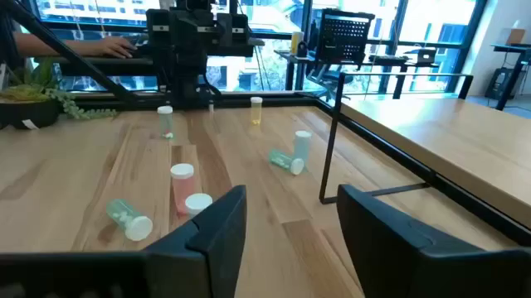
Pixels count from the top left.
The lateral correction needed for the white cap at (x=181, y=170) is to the left.
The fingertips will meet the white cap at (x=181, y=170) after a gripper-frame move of 11.6 cm left, 7.7 cm down and 19.0 cm forward.
